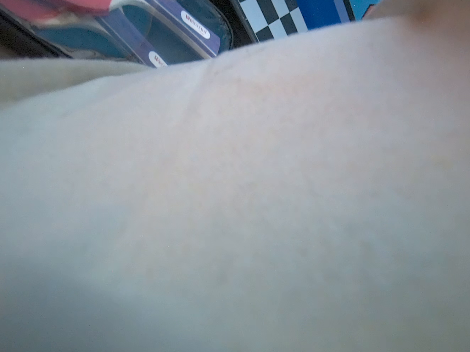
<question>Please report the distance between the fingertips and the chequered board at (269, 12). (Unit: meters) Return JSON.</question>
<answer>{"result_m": 0.377}</answer>
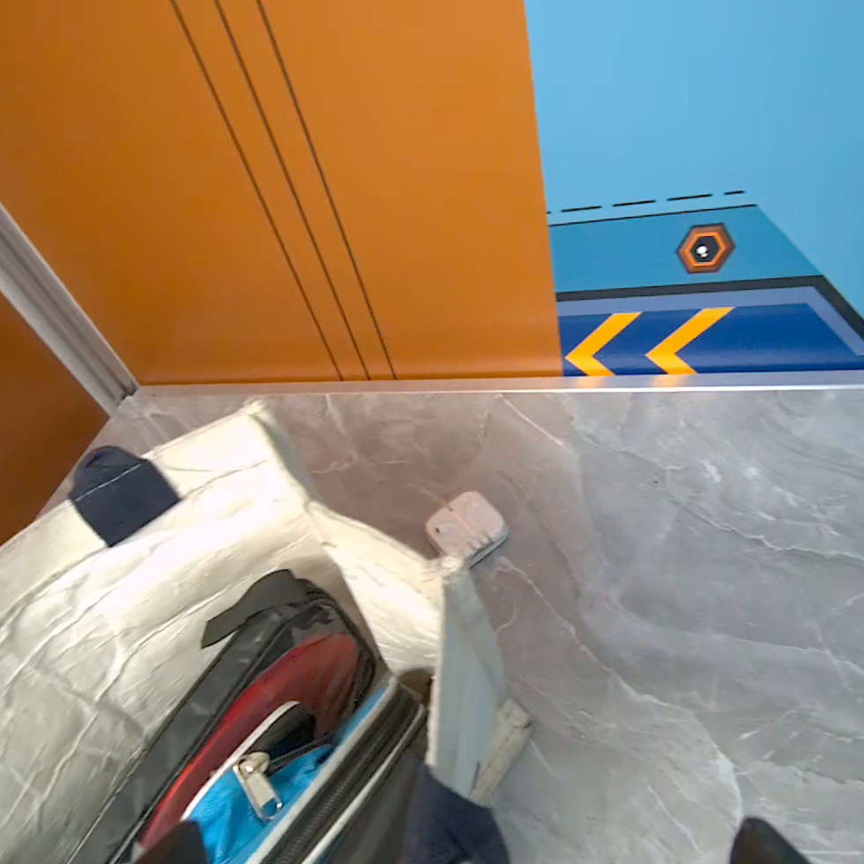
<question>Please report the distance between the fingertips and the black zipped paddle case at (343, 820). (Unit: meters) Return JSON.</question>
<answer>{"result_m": 0.175}</answer>
